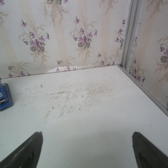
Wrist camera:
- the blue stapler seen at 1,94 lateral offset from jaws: Left by 24.7cm
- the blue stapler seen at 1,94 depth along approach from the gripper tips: 16.9cm
